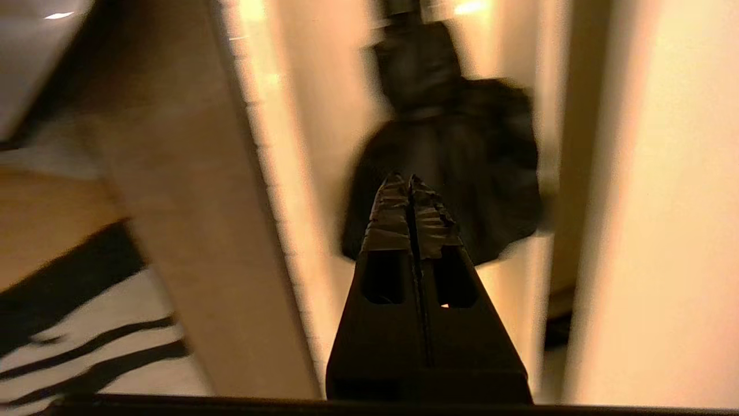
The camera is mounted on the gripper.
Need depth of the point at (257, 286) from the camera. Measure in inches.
27.7

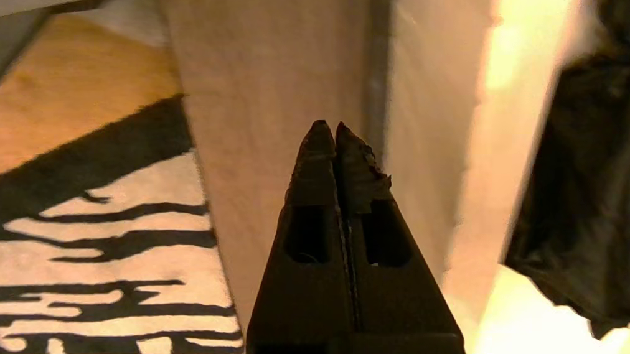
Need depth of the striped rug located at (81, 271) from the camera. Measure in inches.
26.7

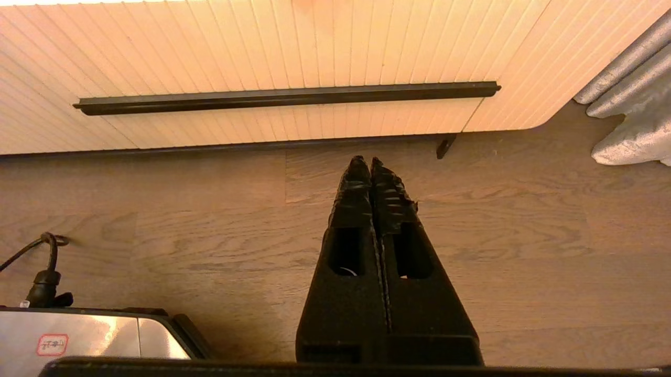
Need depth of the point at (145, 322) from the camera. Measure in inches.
16.2

